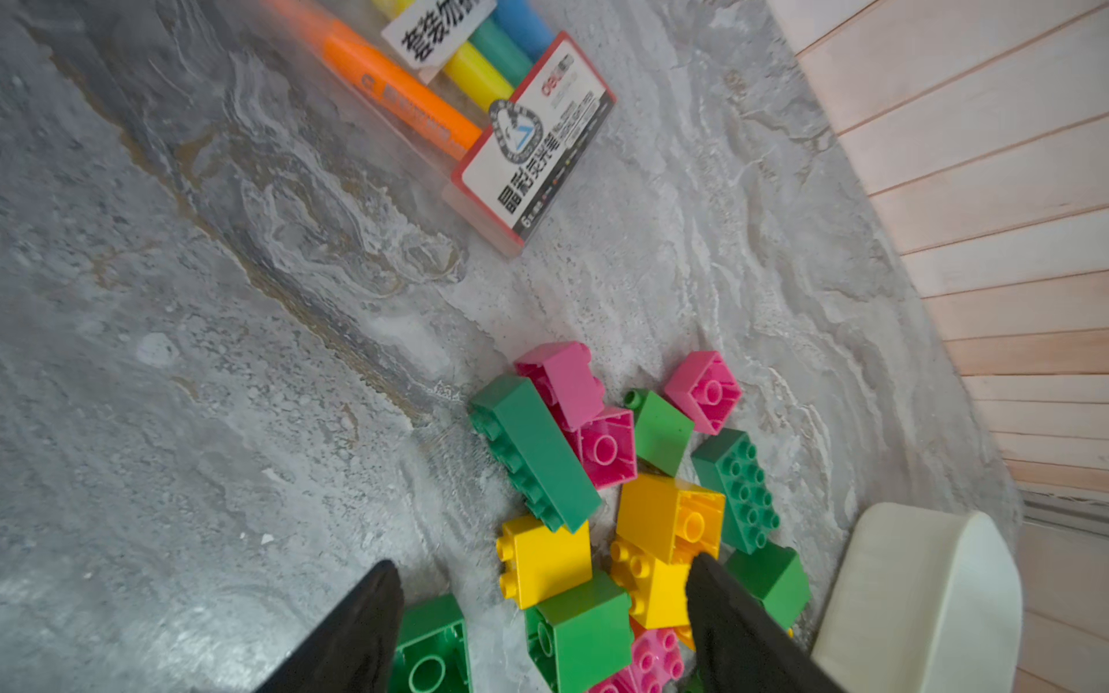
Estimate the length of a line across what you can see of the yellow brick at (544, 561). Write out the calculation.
True size: about 3.3 cm
Edges: (540, 521), (549, 598)
Size in pixels = sqrt((549 - 540)^2 + (598 - 521)^2) = 78 px
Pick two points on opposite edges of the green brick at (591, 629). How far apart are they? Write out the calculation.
True size: about 5.2 cm
Edges: (535, 662), (629, 607)
Size in pixels = sqrt((629 - 535)^2 + (662 - 607)^2) = 109 px
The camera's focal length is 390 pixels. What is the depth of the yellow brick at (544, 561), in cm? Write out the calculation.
Distance from the camera = focal length * true size / size in pixels = 390 * 3.3 / 78 = 16.5 cm
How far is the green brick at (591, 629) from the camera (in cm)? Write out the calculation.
Distance from the camera = focal length * true size / size in pixels = 390 * 5.2 / 109 = 18.6 cm
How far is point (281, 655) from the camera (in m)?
0.14
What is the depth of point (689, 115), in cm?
23.8
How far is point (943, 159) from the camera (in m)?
0.33
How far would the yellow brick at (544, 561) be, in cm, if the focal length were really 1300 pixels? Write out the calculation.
Distance from the camera = focal length * true size / size in pixels = 1300 * 3.3 / 78 = 55.0 cm
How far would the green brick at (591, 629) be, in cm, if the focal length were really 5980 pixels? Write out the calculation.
Distance from the camera = focal length * true size / size in pixels = 5980 * 5.2 / 109 = 285.3 cm
